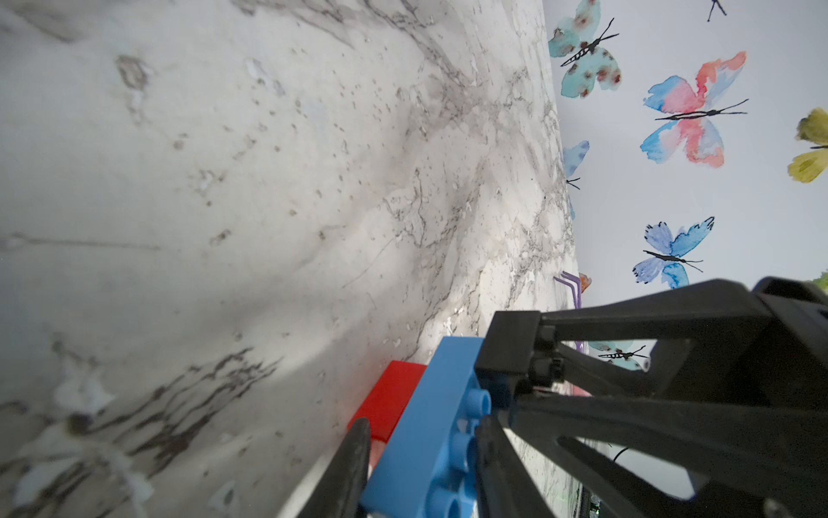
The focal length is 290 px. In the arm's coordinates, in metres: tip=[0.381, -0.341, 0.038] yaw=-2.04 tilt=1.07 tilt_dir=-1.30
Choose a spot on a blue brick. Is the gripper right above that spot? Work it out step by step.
Blue brick: at (447, 372)
Spot straight below the gripper: (397, 422)
Offset right in the image ≈ 0.009 m
Offset up in the image ≈ 0.015 m
Image right, in the arm's axes = (cos(yaw), sin(yaw)) = (cos(-2.04), sin(-2.04)) = (-0.452, -0.892)
Image up, in the arm's axes = (-sin(yaw), cos(yaw)) = (0.892, -0.452)
Move = offset right * image right + offset up * image up = 0.009 * (-0.452, -0.892) + 0.015 * (0.892, -0.452) = (0.009, -0.015) m
Goal = tip + move = (0.381, -0.341) + (0.009, -0.015) = (0.390, -0.356) m
Length of the move = sqrt(0.009^2 + (-0.015)^2) = 0.017 m
Lined up (within 0.02 m)? 0.017 < 0.02, so yes
